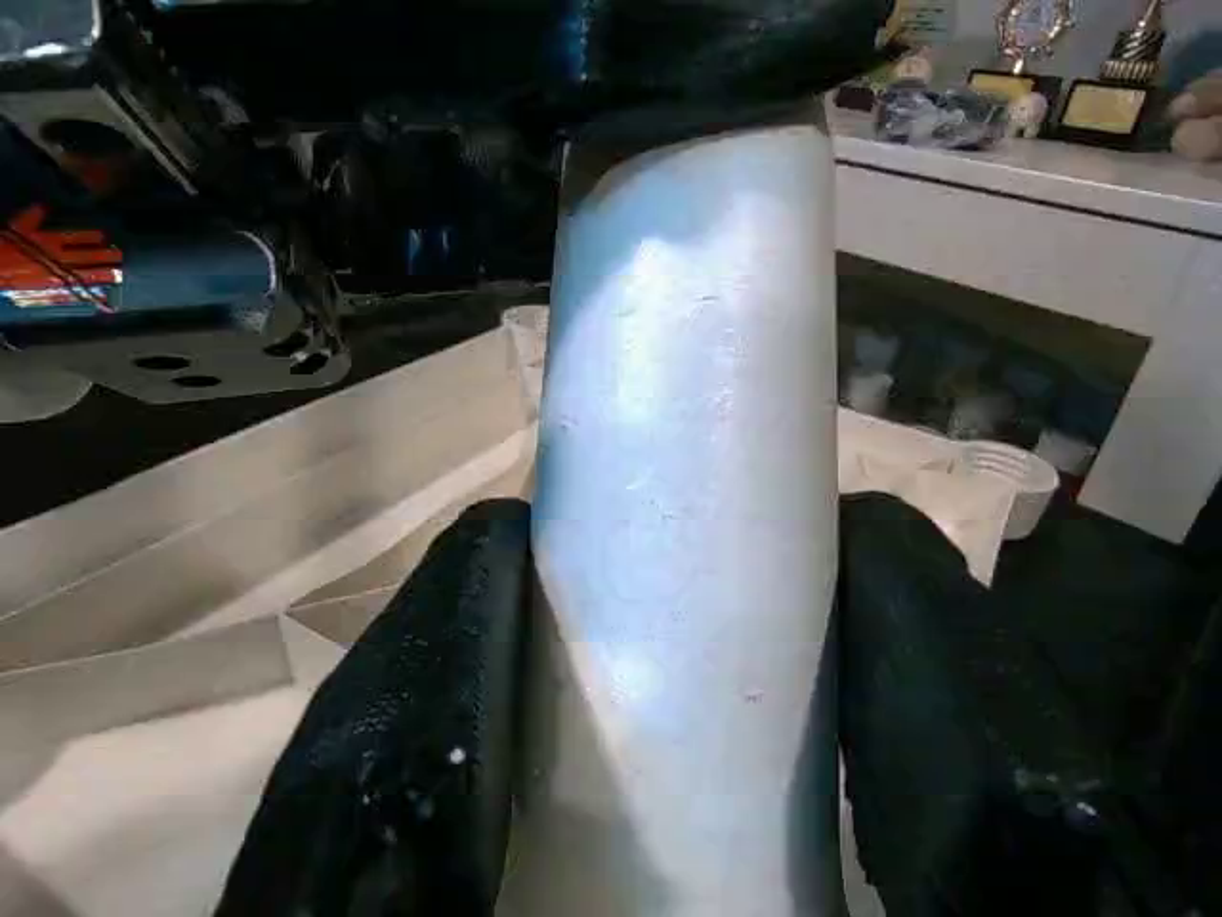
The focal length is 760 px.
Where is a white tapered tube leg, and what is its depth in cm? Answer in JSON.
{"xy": [680, 793], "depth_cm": 7.7}
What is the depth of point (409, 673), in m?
0.070
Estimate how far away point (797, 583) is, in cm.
8.5
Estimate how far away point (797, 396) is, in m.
0.091
